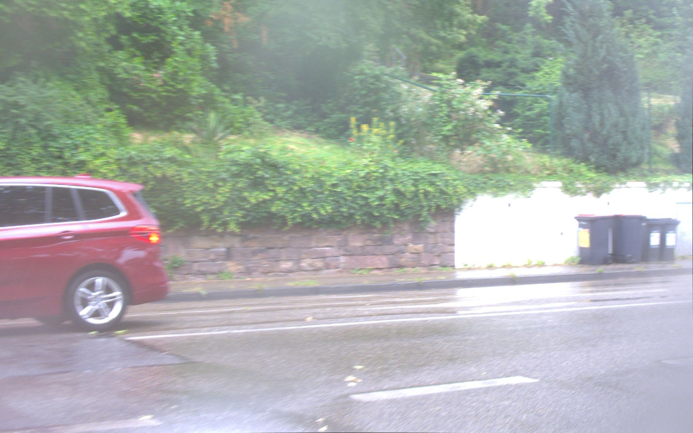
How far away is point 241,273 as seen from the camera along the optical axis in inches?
855

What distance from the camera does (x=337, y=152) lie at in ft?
77.4

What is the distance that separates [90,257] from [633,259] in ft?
51.6

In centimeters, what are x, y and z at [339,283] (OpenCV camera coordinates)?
(-9, 118, 2053)

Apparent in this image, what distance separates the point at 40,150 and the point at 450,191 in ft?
26.2

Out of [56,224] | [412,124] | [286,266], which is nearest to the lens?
[56,224]

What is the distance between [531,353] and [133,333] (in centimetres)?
401

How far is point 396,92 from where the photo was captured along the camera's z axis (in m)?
27.0

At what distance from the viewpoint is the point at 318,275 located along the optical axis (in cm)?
2255

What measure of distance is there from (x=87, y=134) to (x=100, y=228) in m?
8.10

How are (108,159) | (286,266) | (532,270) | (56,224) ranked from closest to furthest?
(56,224)
(108,159)
(286,266)
(532,270)

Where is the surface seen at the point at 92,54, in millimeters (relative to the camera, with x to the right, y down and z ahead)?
(-4849, -3012, 23781)

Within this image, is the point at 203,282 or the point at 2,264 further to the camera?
the point at 203,282

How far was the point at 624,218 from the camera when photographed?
83.7ft

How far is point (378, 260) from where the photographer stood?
23180 millimetres

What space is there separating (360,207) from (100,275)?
10.5 m

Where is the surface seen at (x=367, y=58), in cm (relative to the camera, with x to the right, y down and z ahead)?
(53, -346, 2808)

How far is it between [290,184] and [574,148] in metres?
7.80

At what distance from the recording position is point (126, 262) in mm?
12583

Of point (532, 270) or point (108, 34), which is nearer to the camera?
point (108, 34)

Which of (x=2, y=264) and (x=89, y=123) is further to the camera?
(x=89, y=123)

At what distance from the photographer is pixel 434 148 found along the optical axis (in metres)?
25.5

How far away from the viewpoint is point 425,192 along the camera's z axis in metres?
23.5
